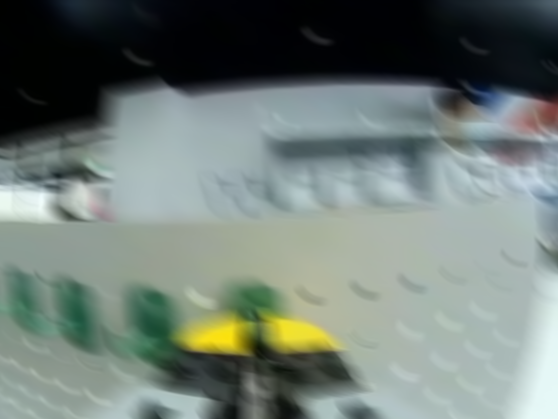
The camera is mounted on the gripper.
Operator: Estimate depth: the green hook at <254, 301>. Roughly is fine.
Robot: ~0.13 m.
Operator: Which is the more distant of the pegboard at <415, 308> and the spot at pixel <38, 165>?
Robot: The spot at pixel <38, 165>.
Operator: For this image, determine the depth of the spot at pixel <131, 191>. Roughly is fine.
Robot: ~2.42 m.
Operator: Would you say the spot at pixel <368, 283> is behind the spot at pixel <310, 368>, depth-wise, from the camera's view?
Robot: Yes.
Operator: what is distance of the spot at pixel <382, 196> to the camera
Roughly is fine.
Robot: ~2.00 m.
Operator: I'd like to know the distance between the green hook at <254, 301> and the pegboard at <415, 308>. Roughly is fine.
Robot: ~0.08 m.
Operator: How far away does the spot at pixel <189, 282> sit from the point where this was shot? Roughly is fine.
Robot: ~0.13 m.
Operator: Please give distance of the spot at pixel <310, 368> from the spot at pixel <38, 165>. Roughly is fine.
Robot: ~4.76 m.
